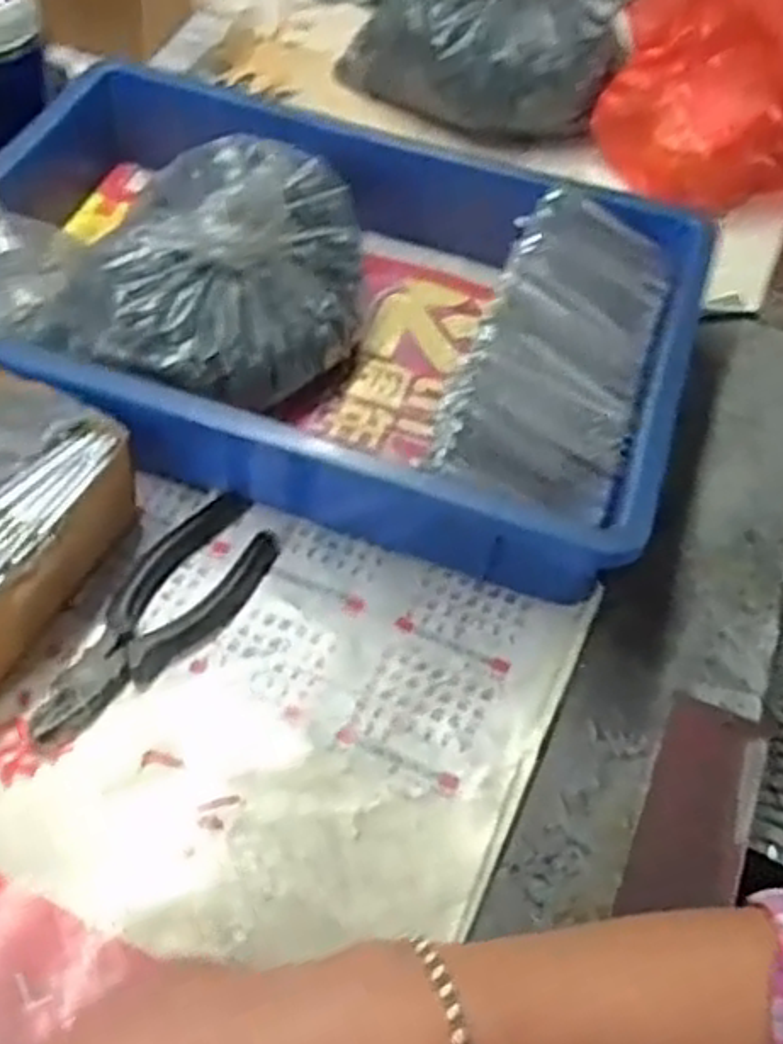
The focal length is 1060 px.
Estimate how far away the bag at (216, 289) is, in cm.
62.6
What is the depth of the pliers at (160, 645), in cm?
54.4
